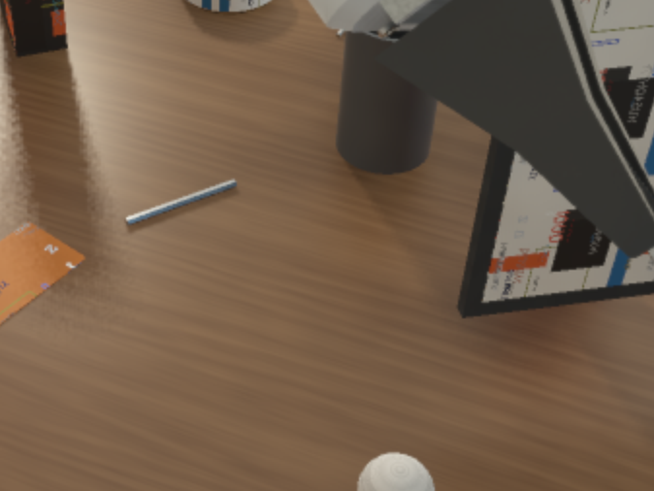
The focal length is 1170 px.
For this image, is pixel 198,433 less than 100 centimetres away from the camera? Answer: yes
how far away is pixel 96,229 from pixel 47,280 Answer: about 5.5 centimetres
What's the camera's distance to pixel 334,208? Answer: about 79.0 centimetres
